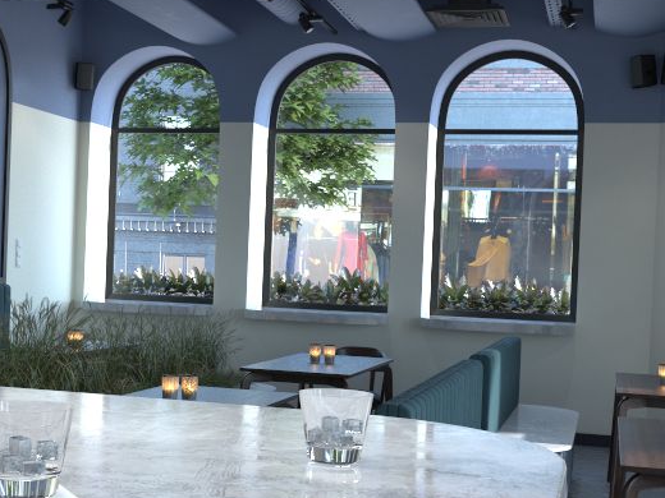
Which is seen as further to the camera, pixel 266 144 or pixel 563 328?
pixel 266 144

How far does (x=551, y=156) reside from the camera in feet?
33.2

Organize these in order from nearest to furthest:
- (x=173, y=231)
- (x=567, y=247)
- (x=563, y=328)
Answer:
(x=563, y=328) < (x=567, y=247) < (x=173, y=231)

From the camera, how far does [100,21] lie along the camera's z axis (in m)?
10.6

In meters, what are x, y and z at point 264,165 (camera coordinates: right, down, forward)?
(-0.64, -0.78, 10.61)

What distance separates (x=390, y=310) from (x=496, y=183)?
151 centimetres

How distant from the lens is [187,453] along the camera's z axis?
168cm

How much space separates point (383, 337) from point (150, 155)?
9.82 feet

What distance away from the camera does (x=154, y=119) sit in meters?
11.0

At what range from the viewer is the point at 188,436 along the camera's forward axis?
186cm

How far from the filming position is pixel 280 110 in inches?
422

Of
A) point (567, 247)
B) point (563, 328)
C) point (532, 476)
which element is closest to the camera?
point (532, 476)

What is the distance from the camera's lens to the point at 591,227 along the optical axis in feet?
31.3

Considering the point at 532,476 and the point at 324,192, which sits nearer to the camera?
the point at 532,476

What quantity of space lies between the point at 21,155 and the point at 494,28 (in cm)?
416

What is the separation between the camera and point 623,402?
253 inches

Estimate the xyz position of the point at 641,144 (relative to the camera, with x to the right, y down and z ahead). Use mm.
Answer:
(2523, -850, 9461)

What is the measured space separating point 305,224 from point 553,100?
8.18ft

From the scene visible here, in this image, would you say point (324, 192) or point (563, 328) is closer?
point (563, 328)

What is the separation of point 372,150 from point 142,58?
94.1 inches

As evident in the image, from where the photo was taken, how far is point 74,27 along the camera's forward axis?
1050 centimetres

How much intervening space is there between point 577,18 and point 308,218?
2961mm

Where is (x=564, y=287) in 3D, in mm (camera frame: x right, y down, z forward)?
(2031, 345, 10057)
